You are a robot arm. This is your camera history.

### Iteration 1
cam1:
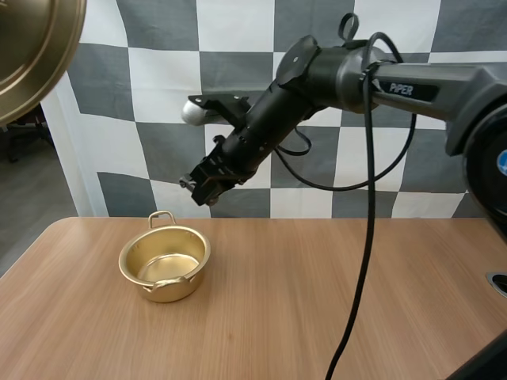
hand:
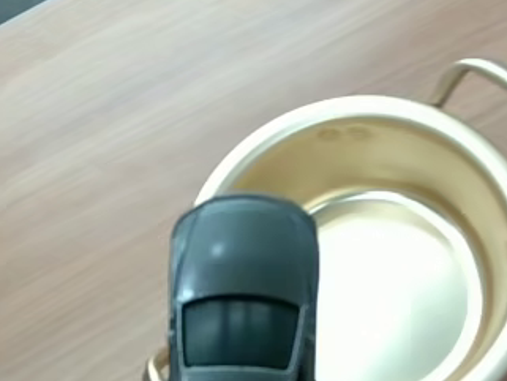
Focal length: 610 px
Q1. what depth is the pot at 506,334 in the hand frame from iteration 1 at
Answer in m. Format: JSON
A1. {"value_m": 0.239}


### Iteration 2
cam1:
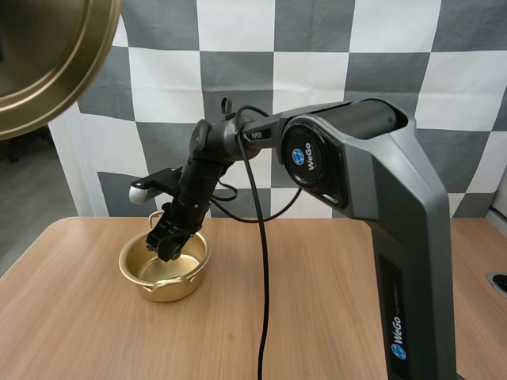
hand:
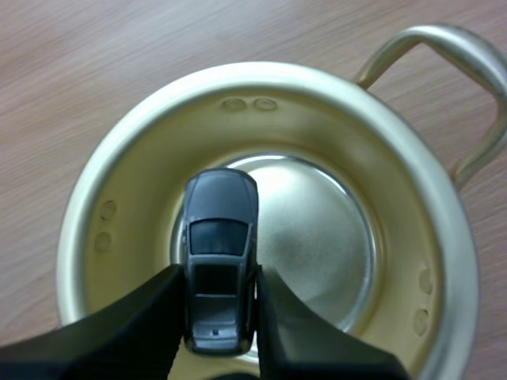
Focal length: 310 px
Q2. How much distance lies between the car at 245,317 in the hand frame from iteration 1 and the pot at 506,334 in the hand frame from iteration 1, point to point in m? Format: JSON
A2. {"value_m": 0.177}

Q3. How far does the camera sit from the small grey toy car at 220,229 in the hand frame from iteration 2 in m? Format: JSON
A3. {"value_m": 0.102}

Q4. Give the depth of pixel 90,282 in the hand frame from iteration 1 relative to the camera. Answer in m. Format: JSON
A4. {"value_m": 0.387}

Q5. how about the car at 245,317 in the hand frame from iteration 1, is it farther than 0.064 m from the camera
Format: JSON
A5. {"value": true}

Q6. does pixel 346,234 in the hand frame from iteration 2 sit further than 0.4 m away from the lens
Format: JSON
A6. {"value": false}

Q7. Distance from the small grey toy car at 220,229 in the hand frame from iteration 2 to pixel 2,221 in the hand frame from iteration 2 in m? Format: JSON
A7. {"value_m": 0.220}

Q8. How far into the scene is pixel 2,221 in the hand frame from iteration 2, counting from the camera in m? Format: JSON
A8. {"value_m": 0.229}

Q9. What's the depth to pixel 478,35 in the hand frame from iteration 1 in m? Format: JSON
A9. {"value_m": 0.383}

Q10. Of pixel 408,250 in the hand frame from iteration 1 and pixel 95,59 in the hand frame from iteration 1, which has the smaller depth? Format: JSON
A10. {"value": "pixel 408,250 in the hand frame from iteration 1"}

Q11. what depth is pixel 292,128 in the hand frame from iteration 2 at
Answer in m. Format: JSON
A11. {"value_m": 0.156}

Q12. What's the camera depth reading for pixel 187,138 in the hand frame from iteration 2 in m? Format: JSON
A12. {"value_m": 0.157}

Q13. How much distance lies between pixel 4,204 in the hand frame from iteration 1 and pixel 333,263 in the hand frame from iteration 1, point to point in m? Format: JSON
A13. {"value_m": 0.234}

